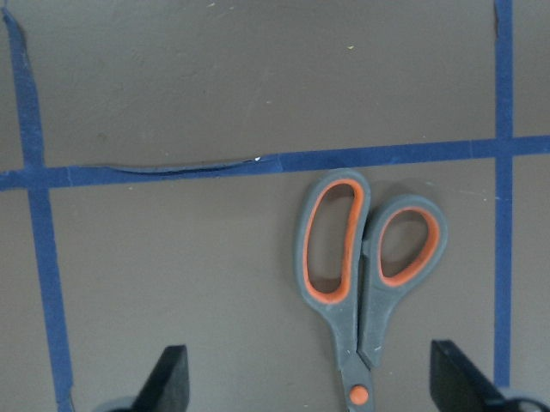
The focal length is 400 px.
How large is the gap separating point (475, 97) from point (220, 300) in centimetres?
17.1

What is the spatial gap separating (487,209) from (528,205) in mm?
24

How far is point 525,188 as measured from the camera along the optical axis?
0.714ft

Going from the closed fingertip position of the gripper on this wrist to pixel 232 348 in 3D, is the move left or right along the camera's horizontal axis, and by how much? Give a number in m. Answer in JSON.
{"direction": "left", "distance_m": 0.035}

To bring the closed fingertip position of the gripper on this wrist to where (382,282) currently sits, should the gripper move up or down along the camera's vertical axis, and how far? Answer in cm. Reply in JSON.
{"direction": "up", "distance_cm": 1.9}

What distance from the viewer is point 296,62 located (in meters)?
0.198

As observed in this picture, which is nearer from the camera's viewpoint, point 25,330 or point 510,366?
point 25,330

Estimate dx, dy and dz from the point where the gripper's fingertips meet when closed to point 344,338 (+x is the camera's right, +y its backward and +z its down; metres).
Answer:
(0.023, -0.047, 0.011)

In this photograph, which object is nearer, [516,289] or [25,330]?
[25,330]

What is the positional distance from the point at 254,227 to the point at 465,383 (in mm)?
118

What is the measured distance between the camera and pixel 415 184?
0.695 ft

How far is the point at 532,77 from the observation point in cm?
21.1

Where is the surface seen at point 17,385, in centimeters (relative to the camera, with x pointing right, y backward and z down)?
(-13.2, -20.3, 9.1)

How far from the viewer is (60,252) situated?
197 millimetres

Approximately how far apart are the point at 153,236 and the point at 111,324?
0.051 meters

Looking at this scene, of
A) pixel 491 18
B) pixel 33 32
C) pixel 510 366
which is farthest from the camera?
pixel 510 366

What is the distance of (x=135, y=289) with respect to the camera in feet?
0.667

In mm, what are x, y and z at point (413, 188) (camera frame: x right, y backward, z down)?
(73, -212, -10)

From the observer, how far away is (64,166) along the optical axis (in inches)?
7.60

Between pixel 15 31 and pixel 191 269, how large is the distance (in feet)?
0.457

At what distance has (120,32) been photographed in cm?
18.9

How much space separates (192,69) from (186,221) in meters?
0.075

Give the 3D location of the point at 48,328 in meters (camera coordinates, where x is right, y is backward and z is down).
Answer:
(-0.115, -0.201, 0.061)

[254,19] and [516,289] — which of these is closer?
[254,19]

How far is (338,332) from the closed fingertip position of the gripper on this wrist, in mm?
51

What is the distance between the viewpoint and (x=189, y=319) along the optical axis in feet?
0.682

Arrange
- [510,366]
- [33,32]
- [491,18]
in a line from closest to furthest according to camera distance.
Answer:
[33,32] < [491,18] < [510,366]
